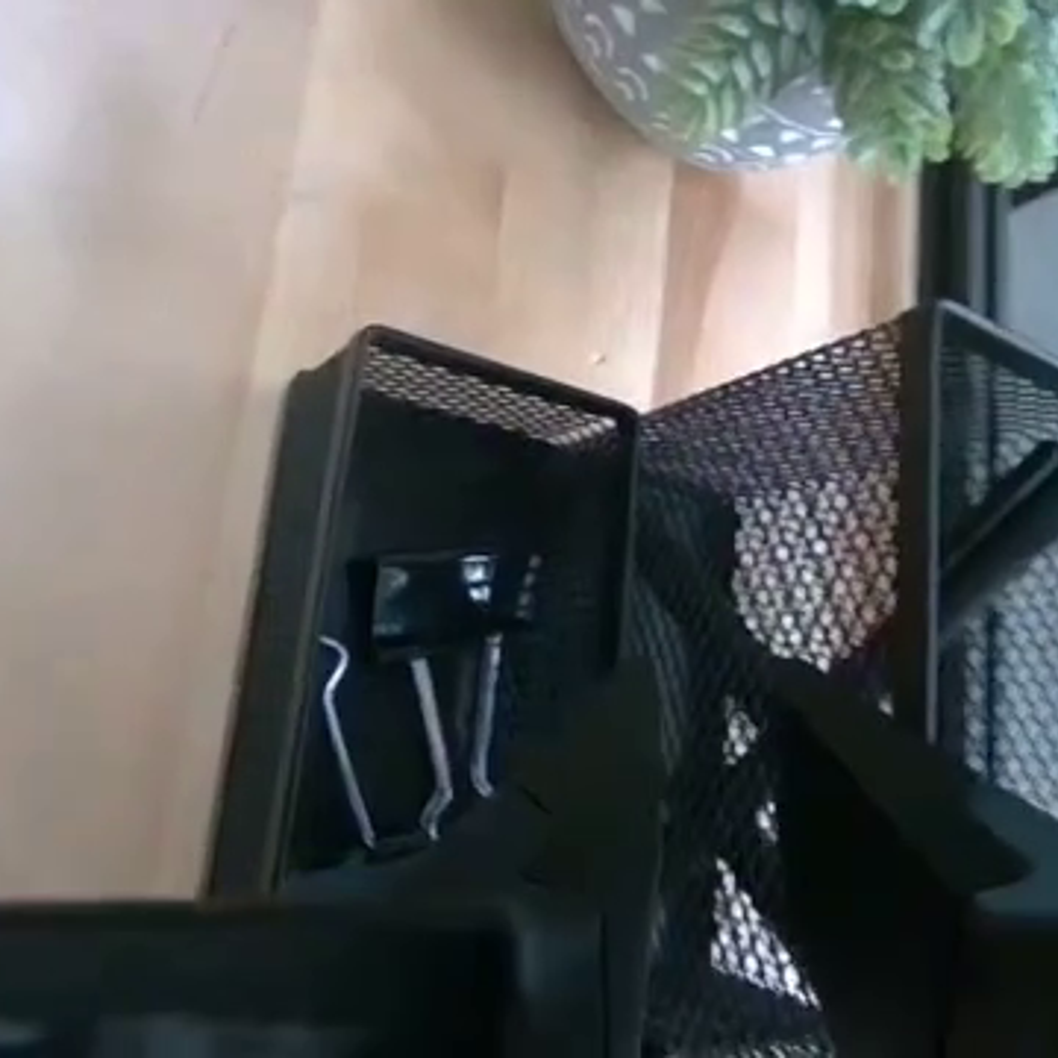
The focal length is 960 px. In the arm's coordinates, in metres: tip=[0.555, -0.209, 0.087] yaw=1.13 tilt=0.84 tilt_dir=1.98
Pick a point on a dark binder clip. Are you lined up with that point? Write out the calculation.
Dark binder clip: at (427, 603)
Spot straight below the gripper: (438, 716)
Offset right in the picture ≈ -0.005 m
Offset up in the picture ≈ 0.020 m
Picture right, in the arm's axes = (cos(yaw), sin(yaw)) = (cos(1.13), sin(1.13)) = (0.427, 0.904)
Picture up, in the arm's axes = (-sin(yaw), cos(yaw)) = (-0.904, 0.427)
Move = offset right × picture right + offset up × picture up = -0.005 × (0.427, 0.904) + 0.020 × (-0.904, 0.427) = (-0.020, 0.004) m
New position = tip + move = (0.555, -0.209) + (-0.020, 0.004) = (0.535, -0.205) m
Length of the move = √((-0.020)² + 0.004²) = 0.02040 m
Lined up (within 0.02 m)? 0.02040 ≥ 0.02, so no
